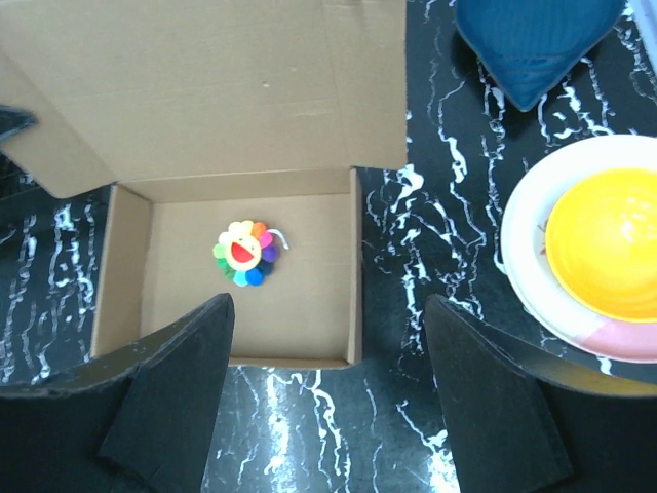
In terms of distance to the camera, between pixel 154,404 and pixel 427,399 the larger belongs to pixel 427,399.
Measured from the camera, the flower toy at pixel 244,254 is 43 cm away.
Measured from the camera, pixel 105,152 sits behind pixel 167,346 by 29 cm.
Of pixel 49,34 and pixel 259,329, the one with the larger depth is pixel 259,329.
The camera sees pixel 452,64 at a depth of 45 cm.
